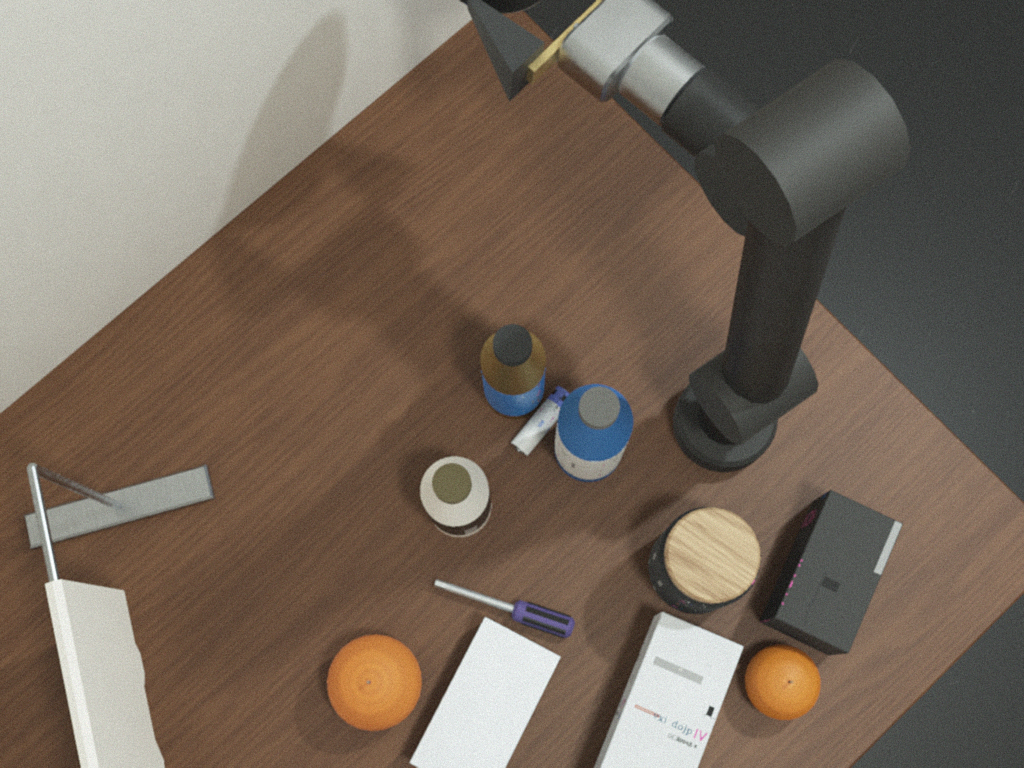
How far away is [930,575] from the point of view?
1.097m

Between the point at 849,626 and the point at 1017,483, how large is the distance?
2.760 ft

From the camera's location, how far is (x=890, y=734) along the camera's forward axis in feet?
5.492

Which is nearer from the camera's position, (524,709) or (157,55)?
(157,55)

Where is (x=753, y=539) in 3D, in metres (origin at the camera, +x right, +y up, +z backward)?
(0.185, -0.119, -0.991)

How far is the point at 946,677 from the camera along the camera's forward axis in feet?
5.544

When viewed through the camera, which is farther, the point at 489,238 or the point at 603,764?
the point at 489,238

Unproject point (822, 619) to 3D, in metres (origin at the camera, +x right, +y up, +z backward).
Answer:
(0.244, -0.185, -1.019)

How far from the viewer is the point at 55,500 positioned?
1.119 meters

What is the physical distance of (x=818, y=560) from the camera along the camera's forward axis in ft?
3.378

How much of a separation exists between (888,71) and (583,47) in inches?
46.52

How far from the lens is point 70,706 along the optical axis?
0.872 metres

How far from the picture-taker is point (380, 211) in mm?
1176

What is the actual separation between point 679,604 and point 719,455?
0.132m

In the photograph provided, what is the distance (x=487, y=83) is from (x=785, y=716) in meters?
0.619

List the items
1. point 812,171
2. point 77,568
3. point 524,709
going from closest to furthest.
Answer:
point 812,171 → point 524,709 → point 77,568

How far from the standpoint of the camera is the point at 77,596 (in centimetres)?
91.3

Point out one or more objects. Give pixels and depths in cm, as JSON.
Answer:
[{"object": "battery", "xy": [540, 422], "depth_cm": 111.2}, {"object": "bottle", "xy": [456, 496], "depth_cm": 98.4}]
